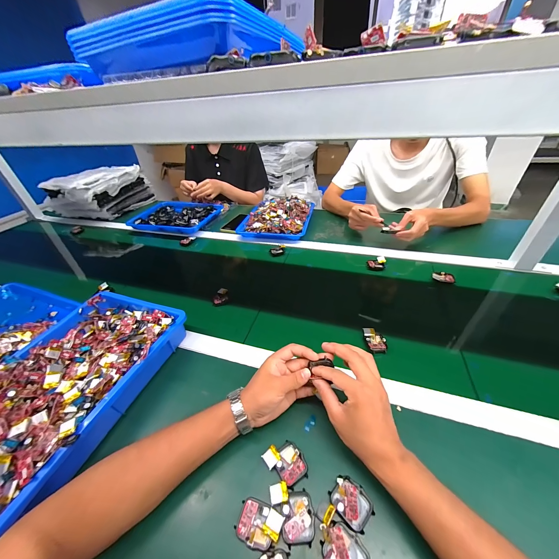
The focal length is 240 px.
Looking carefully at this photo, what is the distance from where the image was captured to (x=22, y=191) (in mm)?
1001

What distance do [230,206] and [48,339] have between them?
30.37 inches

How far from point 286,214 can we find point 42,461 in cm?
80.2

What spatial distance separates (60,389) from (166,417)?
15.9cm

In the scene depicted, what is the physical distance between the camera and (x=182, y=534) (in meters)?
0.273

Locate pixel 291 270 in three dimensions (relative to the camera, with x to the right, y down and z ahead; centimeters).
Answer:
(6.5, -5.1, 131.8)

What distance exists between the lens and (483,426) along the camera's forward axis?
340 millimetres

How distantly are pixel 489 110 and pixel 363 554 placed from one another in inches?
17.08

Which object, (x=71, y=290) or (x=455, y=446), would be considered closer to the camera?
(x=455, y=446)

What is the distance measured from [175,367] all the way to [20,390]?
209 millimetres

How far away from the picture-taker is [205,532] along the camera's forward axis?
276 mm

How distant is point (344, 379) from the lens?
299 millimetres

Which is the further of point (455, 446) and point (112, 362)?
point (112, 362)

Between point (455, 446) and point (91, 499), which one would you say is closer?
point (91, 499)

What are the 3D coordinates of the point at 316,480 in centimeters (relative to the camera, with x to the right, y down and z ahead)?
(4.9, 26.4, 30.9)

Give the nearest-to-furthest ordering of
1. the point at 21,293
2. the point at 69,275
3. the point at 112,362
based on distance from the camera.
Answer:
the point at 112,362 → the point at 21,293 → the point at 69,275

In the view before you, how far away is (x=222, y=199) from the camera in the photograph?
104.9 centimetres

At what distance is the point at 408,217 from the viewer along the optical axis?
0.690 meters

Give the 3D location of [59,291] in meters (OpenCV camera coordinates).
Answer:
(-0.989, 0.055, 1.060)

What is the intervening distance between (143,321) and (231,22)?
18.88 inches

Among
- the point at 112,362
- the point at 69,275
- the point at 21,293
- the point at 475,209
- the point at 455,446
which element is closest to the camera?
the point at 455,446

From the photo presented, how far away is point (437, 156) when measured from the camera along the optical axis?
80.4 centimetres

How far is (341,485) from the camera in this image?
0.290 metres
